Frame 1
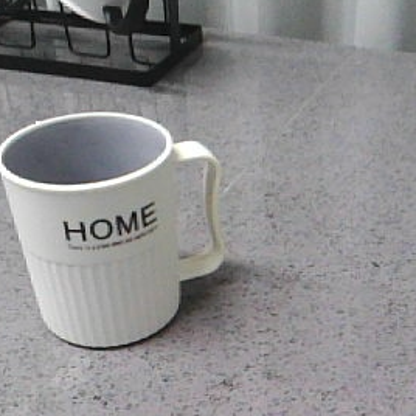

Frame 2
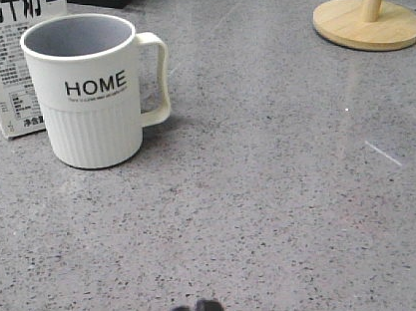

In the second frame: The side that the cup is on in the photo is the left.
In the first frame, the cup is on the left.
